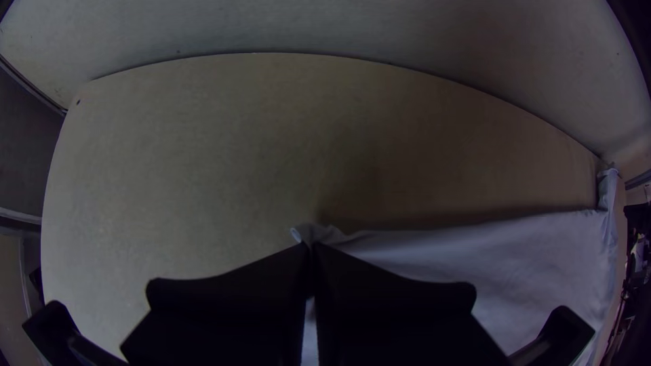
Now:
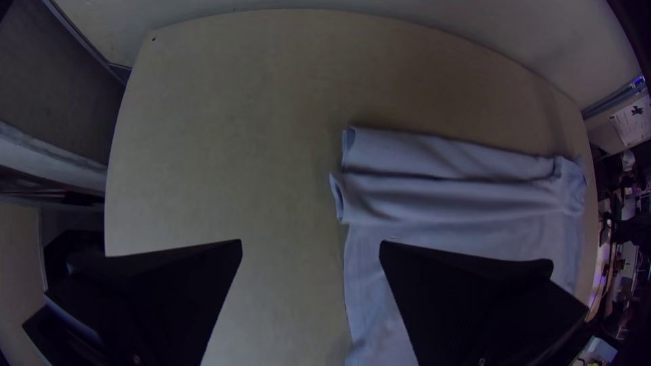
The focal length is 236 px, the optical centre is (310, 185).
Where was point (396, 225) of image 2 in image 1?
out of view
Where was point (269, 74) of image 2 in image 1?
[198, 231]
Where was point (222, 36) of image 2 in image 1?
[141, 114]
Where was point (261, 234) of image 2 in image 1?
out of view
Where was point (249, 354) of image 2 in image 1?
out of view
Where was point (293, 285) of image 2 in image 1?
out of view
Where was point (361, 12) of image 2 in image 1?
[409, 61]
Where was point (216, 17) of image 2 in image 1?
[146, 69]
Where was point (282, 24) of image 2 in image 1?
[242, 91]
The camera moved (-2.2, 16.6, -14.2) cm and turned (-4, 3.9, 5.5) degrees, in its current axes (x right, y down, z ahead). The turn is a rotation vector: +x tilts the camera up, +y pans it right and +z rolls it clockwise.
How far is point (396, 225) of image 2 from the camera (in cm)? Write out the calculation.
Match in image 1: out of view, so can't triangulate
Estimated depth ≈ 23.8 cm
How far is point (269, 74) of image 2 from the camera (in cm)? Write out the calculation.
Match in image 1: (198, 231)
Lens distortion: too large to triangulate
Estimated depth ≈ 26.7 cm
